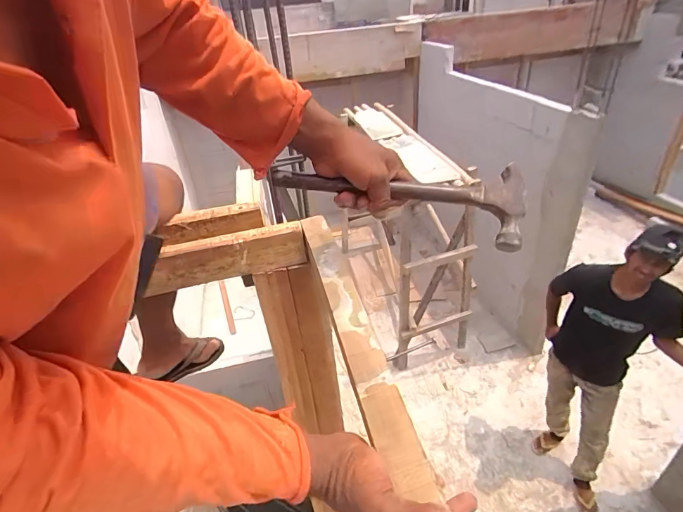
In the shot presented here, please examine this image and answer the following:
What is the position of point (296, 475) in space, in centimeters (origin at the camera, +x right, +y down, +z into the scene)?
(-3.2, 15.4, 27.6)

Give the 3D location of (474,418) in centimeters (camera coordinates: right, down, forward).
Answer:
(84.2, 102.6, 248.2)

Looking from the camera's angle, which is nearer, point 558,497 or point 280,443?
point 280,443

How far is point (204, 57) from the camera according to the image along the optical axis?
14.64 inches

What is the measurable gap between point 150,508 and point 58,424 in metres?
0.08

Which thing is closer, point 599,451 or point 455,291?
point 599,451

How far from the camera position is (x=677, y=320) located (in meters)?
1.60

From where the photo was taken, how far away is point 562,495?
2070 mm

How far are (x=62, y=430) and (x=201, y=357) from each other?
72.2 cm

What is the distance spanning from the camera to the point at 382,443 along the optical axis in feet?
0.98

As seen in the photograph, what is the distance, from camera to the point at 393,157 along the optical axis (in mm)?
443

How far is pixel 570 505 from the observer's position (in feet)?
6.71

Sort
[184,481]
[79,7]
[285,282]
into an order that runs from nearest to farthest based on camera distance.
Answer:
1. [79,7]
2. [184,481]
3. [285,282]

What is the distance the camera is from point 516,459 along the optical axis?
7.396 ft

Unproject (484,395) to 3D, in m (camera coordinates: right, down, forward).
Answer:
(0.938, 0.916, 2.573)

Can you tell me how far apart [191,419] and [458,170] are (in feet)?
6.97

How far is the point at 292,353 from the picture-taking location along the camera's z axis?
0.70 metres

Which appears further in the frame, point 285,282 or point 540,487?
point 540,487

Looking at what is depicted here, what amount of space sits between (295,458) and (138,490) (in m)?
0.10

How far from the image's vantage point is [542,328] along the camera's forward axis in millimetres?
2576

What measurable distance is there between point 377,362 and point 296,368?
0.39 m

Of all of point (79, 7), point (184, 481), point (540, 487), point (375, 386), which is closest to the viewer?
point (79, 7)

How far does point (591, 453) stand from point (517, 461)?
404 mm
